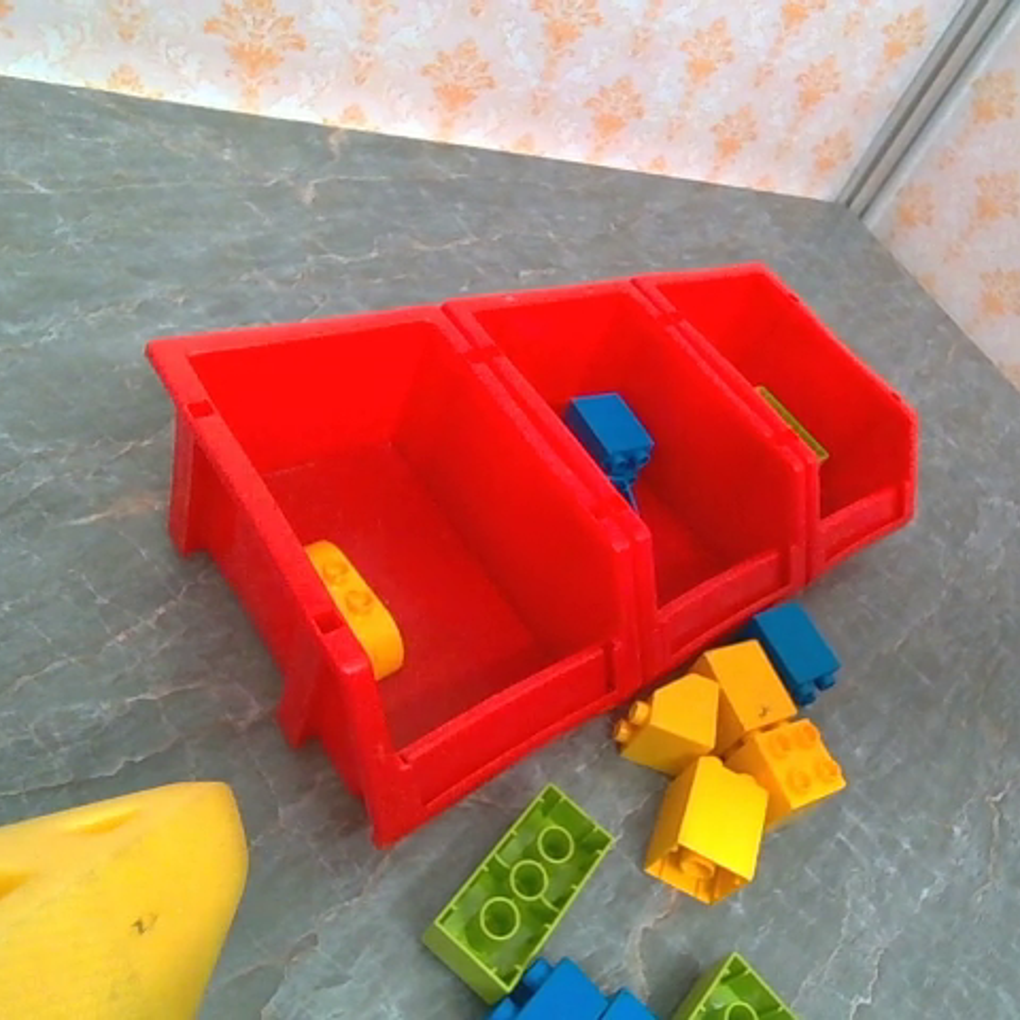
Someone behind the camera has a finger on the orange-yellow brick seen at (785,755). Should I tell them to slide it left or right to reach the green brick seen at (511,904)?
left
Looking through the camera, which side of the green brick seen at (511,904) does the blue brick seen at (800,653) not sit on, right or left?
left
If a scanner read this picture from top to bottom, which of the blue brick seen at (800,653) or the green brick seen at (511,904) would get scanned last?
the green brick
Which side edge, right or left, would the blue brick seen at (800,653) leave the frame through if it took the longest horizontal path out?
left
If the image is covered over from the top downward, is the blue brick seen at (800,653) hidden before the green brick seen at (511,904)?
yes
